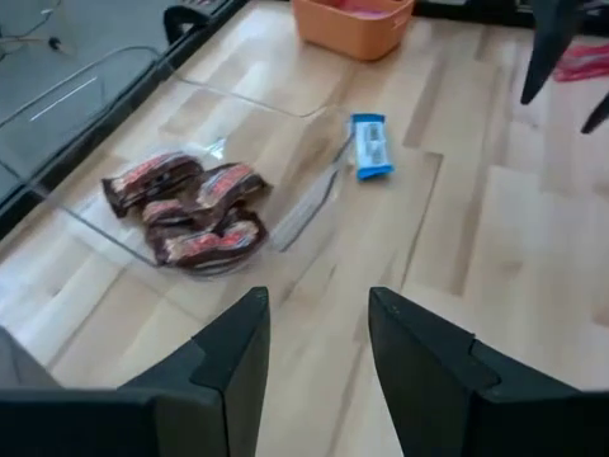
> Who's closer to the camera, the surface at column 500, row 293 or the surface at column 56, row 235?
The surface at column 500, row 293 is closest.
> camera to the surface at column 225, row 166 distance pls
A rough figure will do.
Roughly 36 cm.
> Checking: how far is the surface at column 56, row 235 from the surface at column 461, row 131? A rough figure will do.
Somewhere around 42 cm.
> Camera distance of the surface at column 132, row 366? A rough figure will do.
About 29 cm from the camera.
> Checking: how far is the surface at column 367, row 330 from my camera right now? A rough figure will do.
Looks like 31 cm.
> Given the surface at column 281, row 300 and the surface at column 461, row 131, return the one closer to the camera.
The surface at column 281, row 300 is the nearer one.
